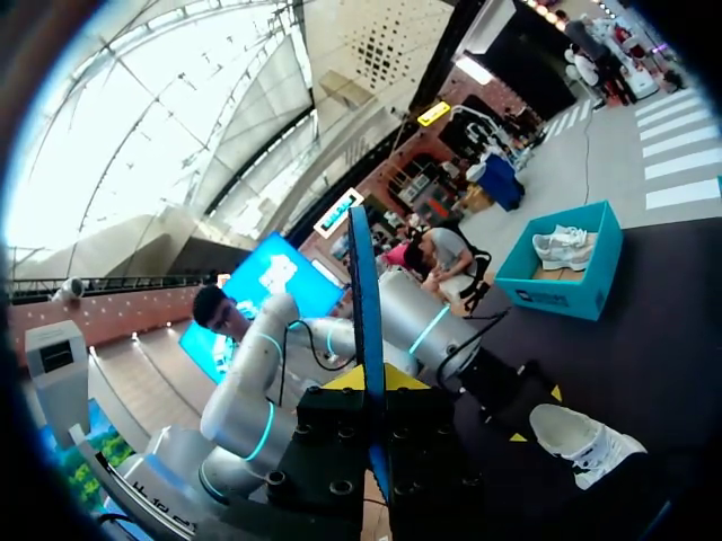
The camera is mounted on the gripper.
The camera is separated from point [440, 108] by 5.01 meters.
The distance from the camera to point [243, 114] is 3.41 meters.
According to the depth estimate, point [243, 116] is 3.46 meters from the camera.
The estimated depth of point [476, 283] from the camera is 2.00 meters.
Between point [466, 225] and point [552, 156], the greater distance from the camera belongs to point [466, 225].
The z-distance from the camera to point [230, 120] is 3.26 meters.
